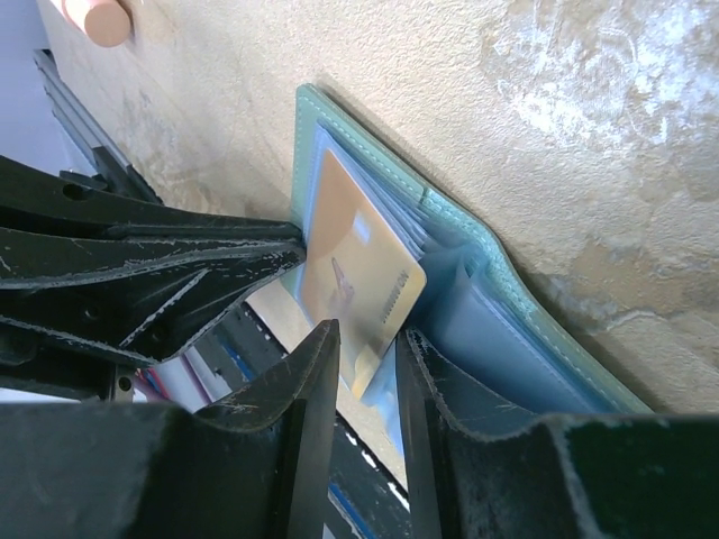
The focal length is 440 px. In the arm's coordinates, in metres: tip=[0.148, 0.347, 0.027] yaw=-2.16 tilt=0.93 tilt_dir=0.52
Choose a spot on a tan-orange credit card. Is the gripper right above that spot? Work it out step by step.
Tan-orange credit card: at (363, 280)
Where the gripper would land: (364, 329)
Error right in the image: about -0.001 m
Error up in the image: about 0.019 m
Image right, in the arm's axes = (cos(yaw), sin(yaw)) = (cos(-2.16), sin(-2.16)) = (-0.556, -0.831)
Image up, in the arm's axes = (-sin(yaw), cos(yaw)) = (0.831, -0.556)
Move = error right * image right + error up * image up = -0.001 * (-0.556, -0.831) + 0.019 * (0.831, -0.556) = (0.016, -0.010) m
Target = tip + move = (0.148, 0.347) + (0.016, -0.010) = (0.164, 0.337) m
Distance to move = sqrt(0.016^2 + (-0.010)^2) = 0.019 m
Lined up (within 0.02 m)? 0.019 < 0.02, so yes
